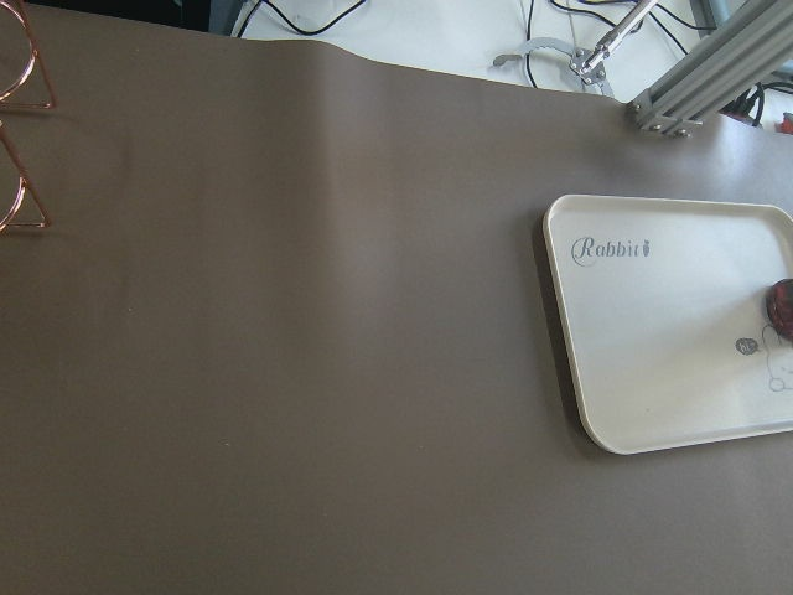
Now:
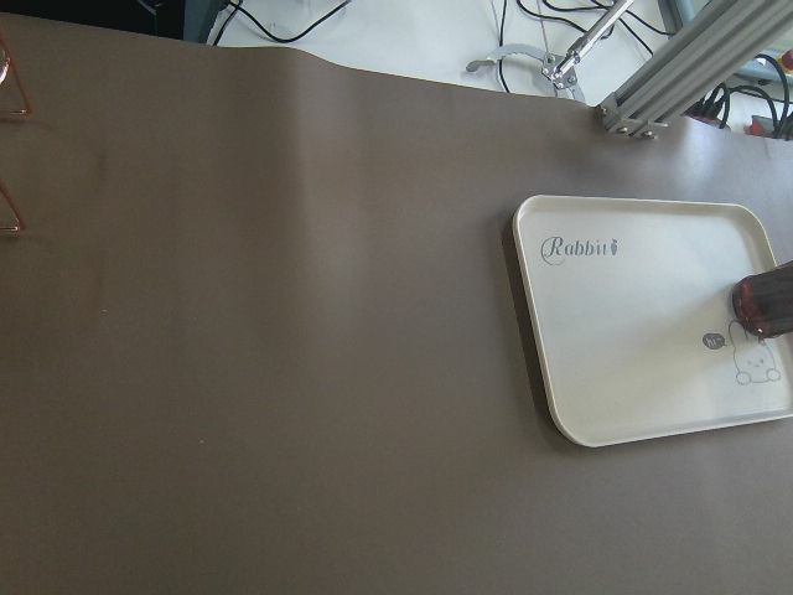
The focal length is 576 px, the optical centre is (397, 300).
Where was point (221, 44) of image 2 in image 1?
[245, 36]
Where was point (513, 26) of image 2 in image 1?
[541, 19]
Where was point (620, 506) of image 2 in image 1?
[650, 515]
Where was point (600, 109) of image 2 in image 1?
[632, 106]
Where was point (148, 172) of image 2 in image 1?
[173, 168]
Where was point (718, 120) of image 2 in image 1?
[750, 118]
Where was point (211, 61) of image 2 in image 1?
[236, 54]
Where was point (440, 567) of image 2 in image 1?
[467, 575]
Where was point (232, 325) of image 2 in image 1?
[258, 325]
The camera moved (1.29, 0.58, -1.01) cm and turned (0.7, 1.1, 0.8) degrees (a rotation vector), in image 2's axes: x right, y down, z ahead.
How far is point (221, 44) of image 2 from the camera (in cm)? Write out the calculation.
Match in image 1: (245, 36)
Lens distortion: small
Without the rotation = (245, 36) rotated by (-0.7, -1.1, -0.8) degrees = (230, 45)
Disparity in x = 230 - 221 = 9 px, too small to triangulate
Depth by eye ≈ 59.0 cm
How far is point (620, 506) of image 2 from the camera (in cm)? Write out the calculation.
Match in image 1: (650, 515)
Lens distortion: small
Without the rotation = (650, 515) rotated by (-0.7, -1.1, -0.8) degrees = (641, 518)
Disparity in x = 641 - 620 = 21 px
Pixels from centre = 641 - 397 = 244 px
Depth = (focal length × move right - pixels from centre × move ahead) / disparity = (576 × 1.29 - 244 × (-1.01)) / 21 = (743.04 - (-246.44)) / 21 = 989.48 / 21 = 47.1 cm
